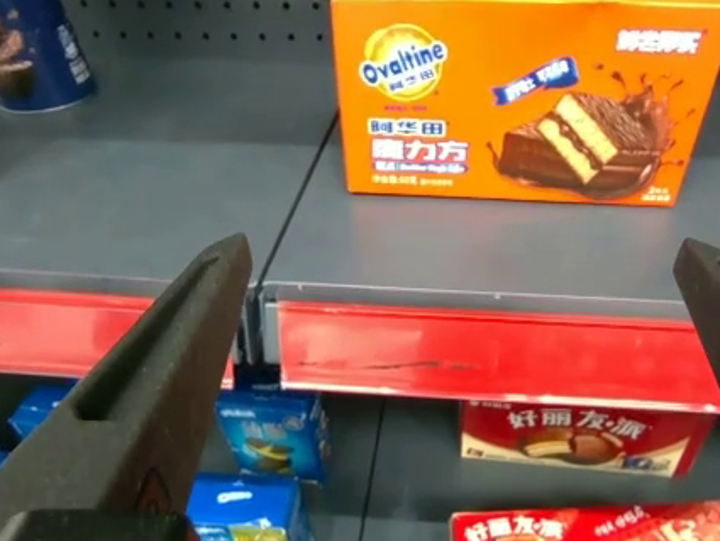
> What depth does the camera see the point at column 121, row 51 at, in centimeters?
51.5 cm.
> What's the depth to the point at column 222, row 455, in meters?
0.656 m.
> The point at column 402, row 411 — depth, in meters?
0.691 m.
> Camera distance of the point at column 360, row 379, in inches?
10.4 in.
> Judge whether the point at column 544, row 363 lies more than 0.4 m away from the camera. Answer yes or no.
No.
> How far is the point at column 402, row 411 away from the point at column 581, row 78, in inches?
20.1 in.
